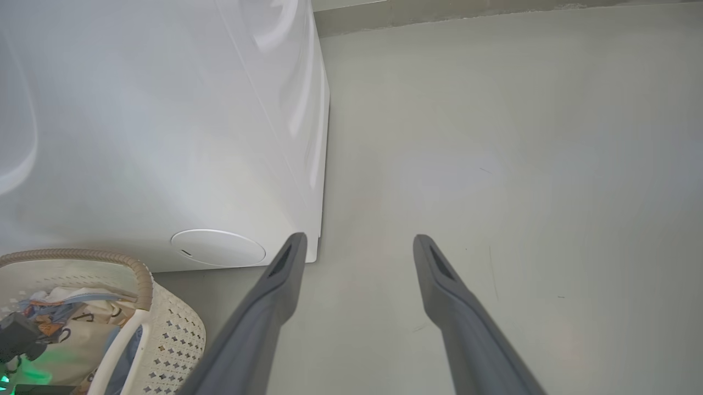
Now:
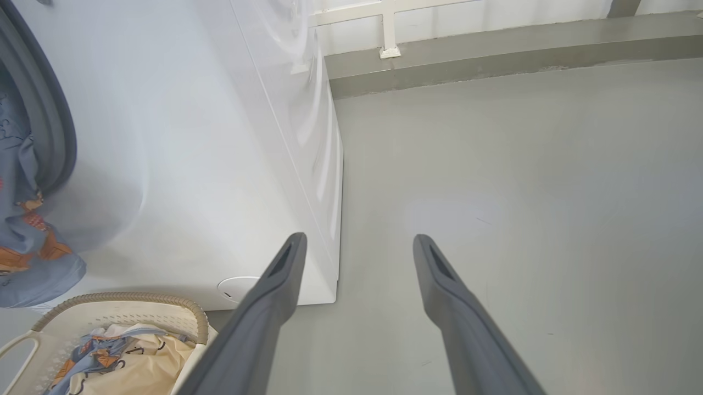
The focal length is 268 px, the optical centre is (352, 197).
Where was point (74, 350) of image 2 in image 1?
[12, 316]
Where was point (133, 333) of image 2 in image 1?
[80, 299]
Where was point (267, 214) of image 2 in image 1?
[212, 142]
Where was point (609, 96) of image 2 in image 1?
[630, 40]
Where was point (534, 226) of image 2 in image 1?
[545, 178]
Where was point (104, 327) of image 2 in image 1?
[46, 290]
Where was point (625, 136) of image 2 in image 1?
[647, 83]
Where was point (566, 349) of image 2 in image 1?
[579, 314]
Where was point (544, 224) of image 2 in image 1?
[556, 177]
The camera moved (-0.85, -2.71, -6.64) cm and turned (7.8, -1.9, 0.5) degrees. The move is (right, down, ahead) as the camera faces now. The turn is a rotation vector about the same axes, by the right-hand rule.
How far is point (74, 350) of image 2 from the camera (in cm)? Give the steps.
In image 1: (12, 316)
Lens distortion: too large to triangulate
Depth by eye ≈ 35.1 cm
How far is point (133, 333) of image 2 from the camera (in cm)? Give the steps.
In image 1: (80, 299)
Lens distortion: too large to triangulate
Depth by eye ≈ 35.6 cm
